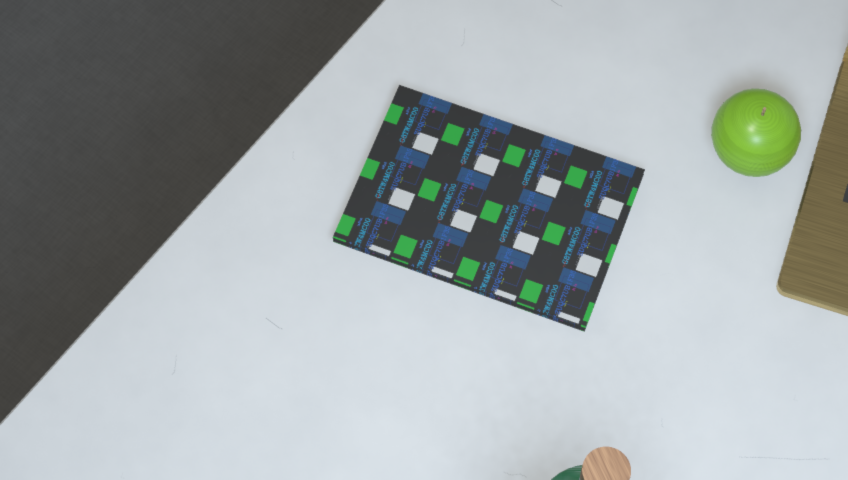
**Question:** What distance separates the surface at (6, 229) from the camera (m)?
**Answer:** 2.30 metres

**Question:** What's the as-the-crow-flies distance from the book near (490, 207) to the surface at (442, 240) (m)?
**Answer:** 0.05 metres

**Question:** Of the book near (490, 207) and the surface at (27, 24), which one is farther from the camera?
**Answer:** the surface at (27, 24)

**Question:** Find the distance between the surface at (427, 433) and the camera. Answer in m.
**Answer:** 1.55 metres

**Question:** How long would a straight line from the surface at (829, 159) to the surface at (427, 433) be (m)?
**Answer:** 0.40 metres

